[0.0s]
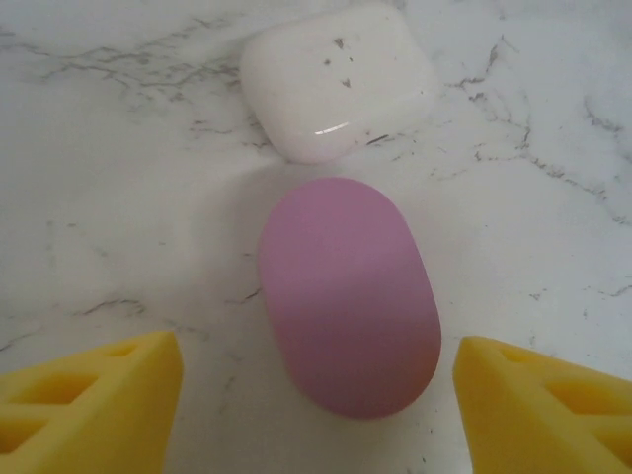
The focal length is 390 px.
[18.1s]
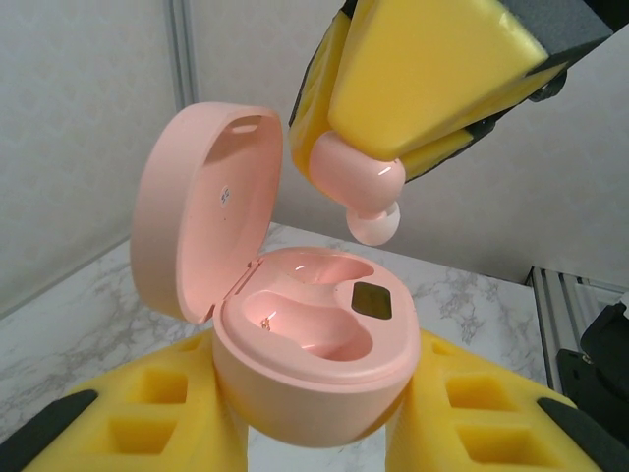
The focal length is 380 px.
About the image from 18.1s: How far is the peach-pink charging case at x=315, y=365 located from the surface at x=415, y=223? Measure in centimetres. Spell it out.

seventy-two centimetres

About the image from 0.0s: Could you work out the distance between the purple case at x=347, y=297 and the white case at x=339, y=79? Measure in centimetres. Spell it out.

six centimetres

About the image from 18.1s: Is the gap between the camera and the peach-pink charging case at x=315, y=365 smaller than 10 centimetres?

yes

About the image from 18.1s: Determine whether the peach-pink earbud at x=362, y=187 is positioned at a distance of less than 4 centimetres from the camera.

no

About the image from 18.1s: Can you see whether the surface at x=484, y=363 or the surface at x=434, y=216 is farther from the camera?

the surface at x=434, y=216

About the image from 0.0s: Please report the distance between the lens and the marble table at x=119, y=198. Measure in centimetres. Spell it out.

eleven centimetres

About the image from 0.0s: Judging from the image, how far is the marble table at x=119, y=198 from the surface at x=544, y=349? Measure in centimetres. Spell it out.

fourteen centimetres

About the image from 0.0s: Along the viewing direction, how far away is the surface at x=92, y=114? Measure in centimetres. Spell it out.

twelve centimetres

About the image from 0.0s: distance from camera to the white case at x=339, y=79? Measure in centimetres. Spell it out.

eleven centimetres

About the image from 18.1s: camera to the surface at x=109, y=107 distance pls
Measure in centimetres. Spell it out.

sixty-four centimetres

